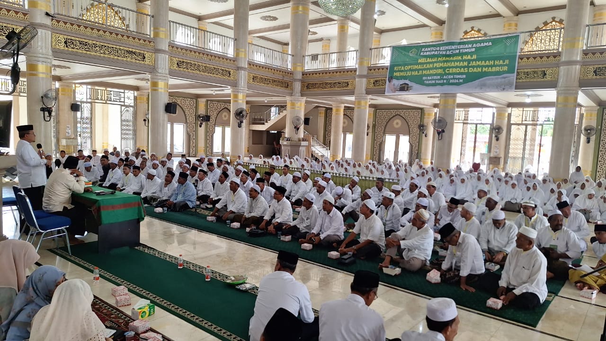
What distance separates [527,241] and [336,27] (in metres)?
15.6

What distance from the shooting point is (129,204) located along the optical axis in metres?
5.25

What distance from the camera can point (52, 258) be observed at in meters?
4.71

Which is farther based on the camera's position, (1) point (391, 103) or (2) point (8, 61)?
(1) point (391, 103)

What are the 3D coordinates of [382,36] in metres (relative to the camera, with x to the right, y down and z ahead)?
(3.62, -6.12, 18.16)

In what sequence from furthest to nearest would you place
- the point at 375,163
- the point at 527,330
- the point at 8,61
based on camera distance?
1. the point at 375,163
2. the point at 8,61
3. the point at 527,330

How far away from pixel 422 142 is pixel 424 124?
0.92 m

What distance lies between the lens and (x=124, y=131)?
16.8 metres

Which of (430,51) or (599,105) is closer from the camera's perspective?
(430,51)

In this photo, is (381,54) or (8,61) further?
(381,54)

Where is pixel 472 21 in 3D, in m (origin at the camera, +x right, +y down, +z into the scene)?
(6.65, -5.87, 15.65)

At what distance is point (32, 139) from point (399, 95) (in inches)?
405

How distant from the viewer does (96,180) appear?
32.8 feet

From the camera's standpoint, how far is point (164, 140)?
11.0 m

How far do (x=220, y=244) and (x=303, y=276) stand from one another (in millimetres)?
1638

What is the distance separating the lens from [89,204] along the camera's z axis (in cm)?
508

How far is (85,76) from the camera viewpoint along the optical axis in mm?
12266

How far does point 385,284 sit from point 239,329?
1839 millimetres

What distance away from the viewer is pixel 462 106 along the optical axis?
16719 millimetres

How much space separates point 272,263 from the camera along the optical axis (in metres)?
4.96

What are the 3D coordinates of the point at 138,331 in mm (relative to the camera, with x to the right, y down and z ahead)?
(-1268, 1239, 3061)

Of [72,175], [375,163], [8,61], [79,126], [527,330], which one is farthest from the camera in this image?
[79,126]

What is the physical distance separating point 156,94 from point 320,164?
5.24 meters
